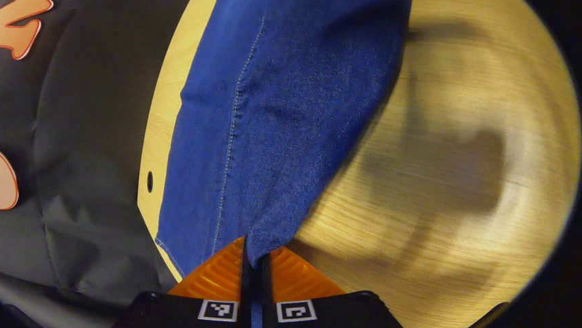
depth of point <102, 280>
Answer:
About 42.9 cm
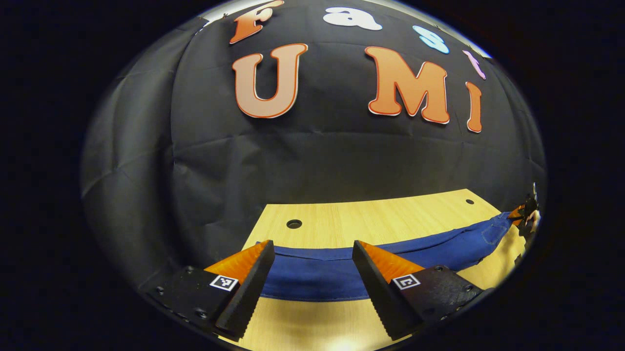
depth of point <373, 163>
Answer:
About 59.0 cm
